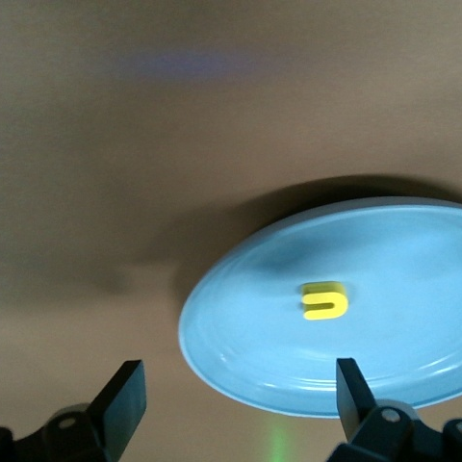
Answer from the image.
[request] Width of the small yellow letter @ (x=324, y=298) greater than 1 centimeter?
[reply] Yes.
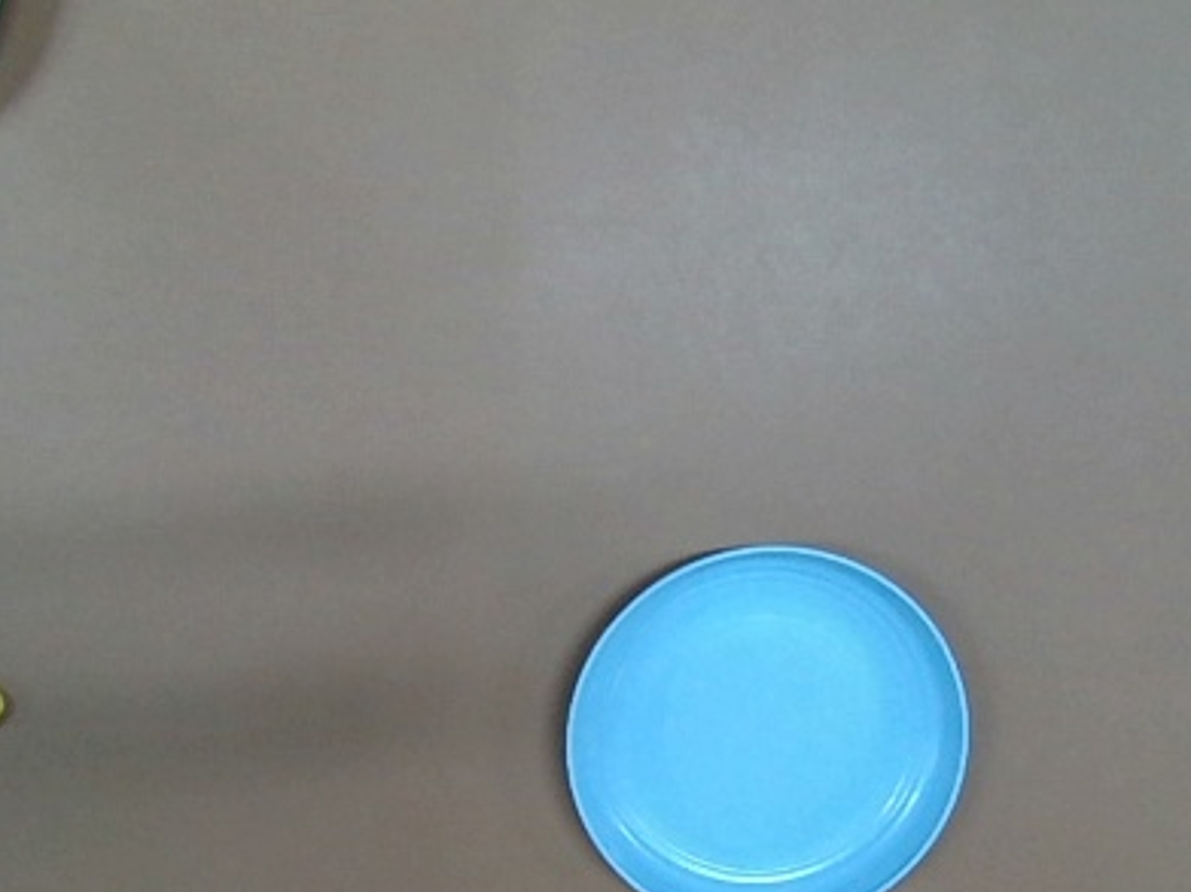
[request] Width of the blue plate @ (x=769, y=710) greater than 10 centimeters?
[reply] Yes.
